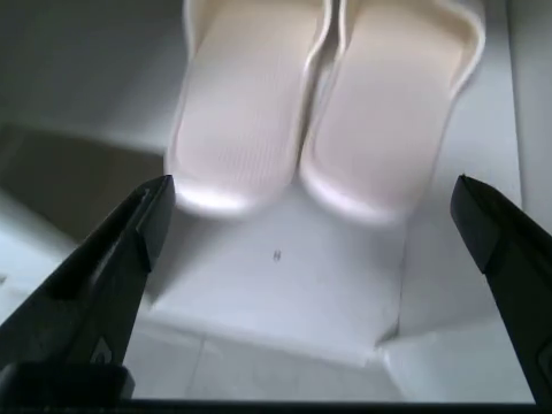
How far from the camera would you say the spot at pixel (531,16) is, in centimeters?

~22.2 centimeters

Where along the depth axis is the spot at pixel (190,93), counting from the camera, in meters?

~0.207 meters

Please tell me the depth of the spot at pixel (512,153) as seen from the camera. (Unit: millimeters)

~206 millimeters

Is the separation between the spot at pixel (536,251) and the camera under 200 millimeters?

yes

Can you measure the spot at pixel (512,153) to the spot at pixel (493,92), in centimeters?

~4.2 centimeters

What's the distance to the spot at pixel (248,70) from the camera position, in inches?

~8.2 inches

